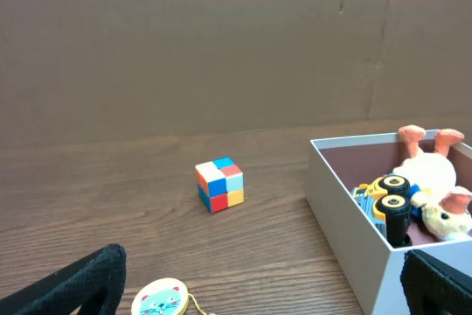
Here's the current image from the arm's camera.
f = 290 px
How far forward until the jaws are level with the cube @ column 218, row 173 in inches?
Answer: The gripper's remaining advance to be level with the cube @ column 218, row 173 is 10.0 inches.
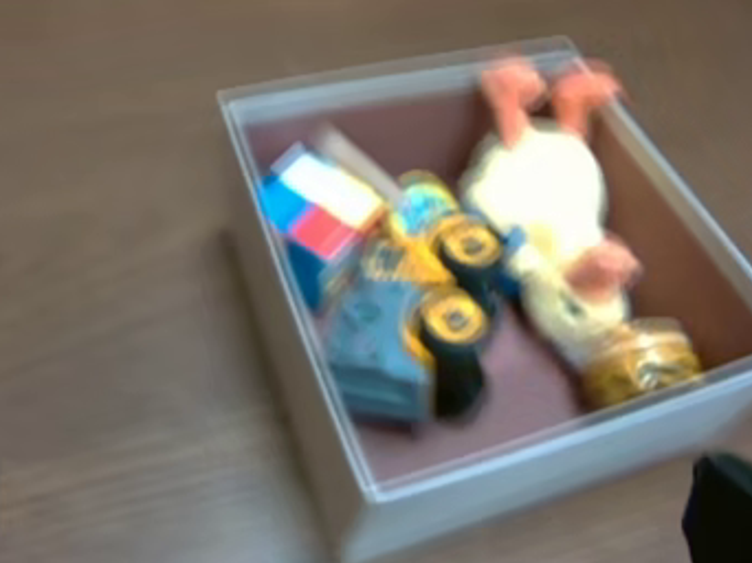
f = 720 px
How far forward until the jaws are level with the plush duck in inches?
Answer: The gripper's remaining advance to be level with the plush duck is 10.2 inches.
